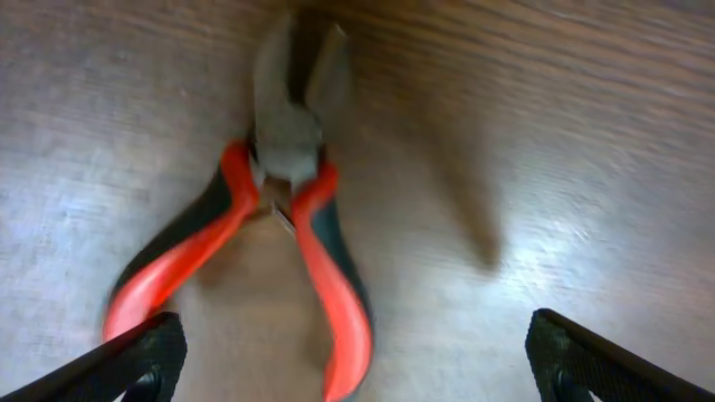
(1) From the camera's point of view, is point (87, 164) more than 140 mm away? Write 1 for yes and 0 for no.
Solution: 0
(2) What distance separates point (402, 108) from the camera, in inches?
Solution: Approximately 3 in
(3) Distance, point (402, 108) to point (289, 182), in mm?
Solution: Approximately 32 mm
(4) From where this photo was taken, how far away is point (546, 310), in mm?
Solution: Approximately 90 mm
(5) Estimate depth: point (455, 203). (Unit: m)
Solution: Approximately 0.09 m
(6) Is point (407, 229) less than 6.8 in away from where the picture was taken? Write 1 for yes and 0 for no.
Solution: 1
